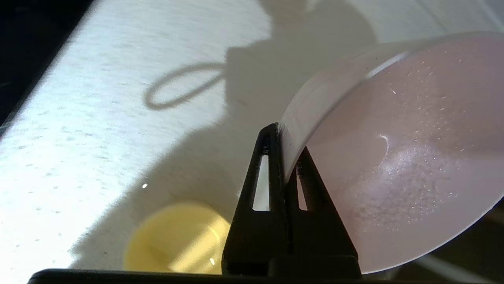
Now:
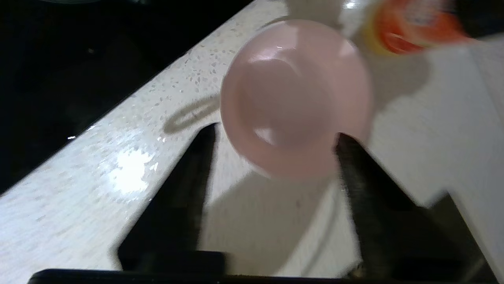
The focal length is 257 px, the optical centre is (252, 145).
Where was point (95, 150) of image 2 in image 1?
[48, 106]
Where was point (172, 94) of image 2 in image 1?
[96, 41]
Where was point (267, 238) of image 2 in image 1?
[221, 147]
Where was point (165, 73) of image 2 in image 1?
[84, 24]
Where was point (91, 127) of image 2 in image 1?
[37, 86]
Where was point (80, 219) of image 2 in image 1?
[55, 169]
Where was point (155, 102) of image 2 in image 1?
[84, 52]
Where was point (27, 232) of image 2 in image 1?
[13, 191]
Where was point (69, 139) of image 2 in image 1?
[22, 102]
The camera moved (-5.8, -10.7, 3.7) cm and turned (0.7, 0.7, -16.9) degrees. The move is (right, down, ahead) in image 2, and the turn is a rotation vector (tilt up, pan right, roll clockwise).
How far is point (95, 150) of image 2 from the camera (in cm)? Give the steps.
In image 1: (48, 106)
Lens distortion: small
Without the rotation = (48, 106) rotated by (-0.7, -0.7, 16.9) degrees = (63, 50)
Parallax in y = 50 − 150 = -100 px
Pixels from centre = 50 − 145 = -95 px
Depth = (focal length × move down − pixels from centre × move ahead) / parallax = (257 × (-10.7) − (-95) × 3.7) / (-100) = (-2749.9 − (-351.5)) / (-100) = -2398.4 / (-100) = 24.0 cm
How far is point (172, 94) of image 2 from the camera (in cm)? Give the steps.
In image 1: (96, 41)
Lens distortion: small
Without the rotation = (96, 41) rotated by (-0.7, -0.7, 16.9) degrees = (129, 3)
Parallax in y = 3 − 94 = -91 px
Pixels from centre = 3 − 145 = -142 px
Depth = (focal length × move down − pixels from centre × move ahead) / parallax = (257 × (-10.7) − (-142) × 3.7) / (-91) = (-2749.9 − (-525.4)) / (-91) = -2224.5 / (-91) = 24.4 cm
